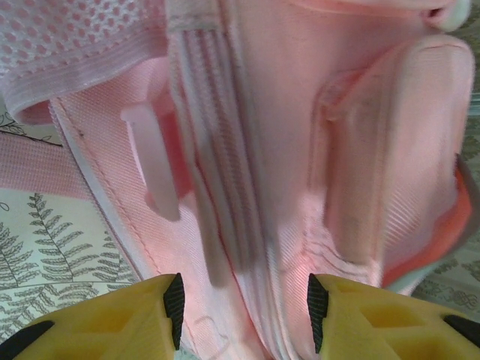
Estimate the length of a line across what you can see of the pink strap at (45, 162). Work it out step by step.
Real size ≈ 2.5 cm
Opposite edges: (41, 192), (48, 144)
Size in pixels = √((48 − 41)² + (192 − 144)²) = 49 px
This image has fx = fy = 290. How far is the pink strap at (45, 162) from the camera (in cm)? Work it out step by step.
Distance from the camera = focal length × real size ÷ size in pixels = 290 × 2.5 ÷ 49 = 14.8 cm
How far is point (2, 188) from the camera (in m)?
0.138
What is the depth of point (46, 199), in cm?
15.1
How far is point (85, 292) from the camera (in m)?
0.170
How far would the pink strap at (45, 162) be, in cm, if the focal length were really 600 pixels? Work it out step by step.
Distance from the camera = focal length × real size ÷ size in pixels = 600 × 2.5 ÷ 49 = 30.6 cm
